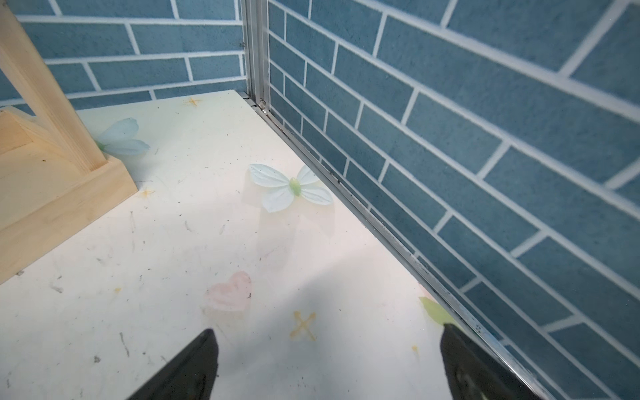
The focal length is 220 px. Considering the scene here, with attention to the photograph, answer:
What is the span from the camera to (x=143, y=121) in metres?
0.335

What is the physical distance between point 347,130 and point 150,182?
0.864 ft

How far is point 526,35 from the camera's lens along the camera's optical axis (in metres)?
0.154

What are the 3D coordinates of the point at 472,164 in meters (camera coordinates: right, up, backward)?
(0.140, 0.038, -0.211)

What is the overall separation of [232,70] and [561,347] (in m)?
0.541

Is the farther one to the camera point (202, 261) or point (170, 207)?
point (170, 207)

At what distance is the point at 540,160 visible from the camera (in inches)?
6.70

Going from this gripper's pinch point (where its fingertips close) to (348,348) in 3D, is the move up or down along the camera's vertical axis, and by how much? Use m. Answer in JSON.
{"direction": "down", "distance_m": 0.061}

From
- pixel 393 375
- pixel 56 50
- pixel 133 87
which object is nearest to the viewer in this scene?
pixel 393 375

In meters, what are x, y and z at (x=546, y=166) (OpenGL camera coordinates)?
(0.167, 0.029, -0.168)

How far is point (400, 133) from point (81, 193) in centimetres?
32.4

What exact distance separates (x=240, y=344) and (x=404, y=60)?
0.290 metres

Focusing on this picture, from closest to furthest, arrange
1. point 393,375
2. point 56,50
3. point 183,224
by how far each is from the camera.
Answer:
1. point 393,375
2. point 183,224
3. point 56,50

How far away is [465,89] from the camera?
0.195m

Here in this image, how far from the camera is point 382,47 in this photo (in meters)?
0.246

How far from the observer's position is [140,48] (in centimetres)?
31.2

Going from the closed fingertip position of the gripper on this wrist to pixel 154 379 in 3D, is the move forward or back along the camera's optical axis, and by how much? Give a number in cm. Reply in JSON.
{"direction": "back", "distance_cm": 2.7}

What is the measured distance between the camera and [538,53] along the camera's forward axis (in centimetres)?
15.2

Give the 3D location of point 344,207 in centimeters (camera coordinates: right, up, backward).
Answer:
(2.8, 0.0, -29.6)

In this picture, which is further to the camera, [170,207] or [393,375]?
[170,207]

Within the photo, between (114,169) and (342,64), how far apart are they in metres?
0.285

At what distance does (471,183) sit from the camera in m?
0.218

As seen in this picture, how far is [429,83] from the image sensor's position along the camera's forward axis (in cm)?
21.8

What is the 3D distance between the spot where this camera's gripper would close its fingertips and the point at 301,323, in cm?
11.3

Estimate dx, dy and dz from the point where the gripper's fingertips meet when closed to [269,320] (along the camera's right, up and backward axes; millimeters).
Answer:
(-47, -41, -100)

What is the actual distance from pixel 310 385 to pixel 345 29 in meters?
0.351

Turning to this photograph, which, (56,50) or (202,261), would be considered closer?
(202,261)
